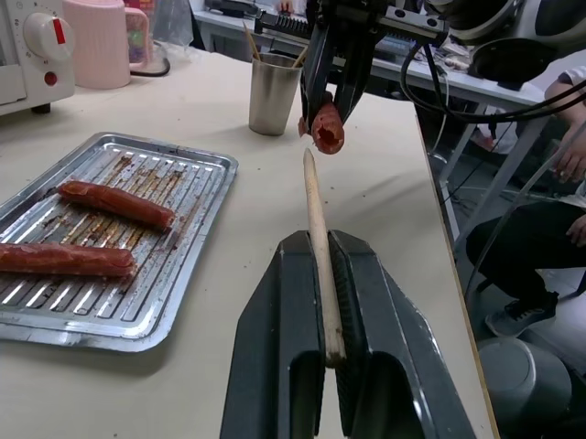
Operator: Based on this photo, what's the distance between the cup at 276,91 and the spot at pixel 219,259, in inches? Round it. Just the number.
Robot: 10
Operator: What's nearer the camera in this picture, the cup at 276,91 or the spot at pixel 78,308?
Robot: spot at pixel 78,308
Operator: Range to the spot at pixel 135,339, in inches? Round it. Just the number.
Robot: 7
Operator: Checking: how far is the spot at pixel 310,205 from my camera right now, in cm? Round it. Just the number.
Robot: 13
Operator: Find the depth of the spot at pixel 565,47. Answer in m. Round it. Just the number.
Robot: 0.29
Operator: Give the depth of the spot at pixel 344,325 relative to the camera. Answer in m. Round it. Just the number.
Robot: 0.07
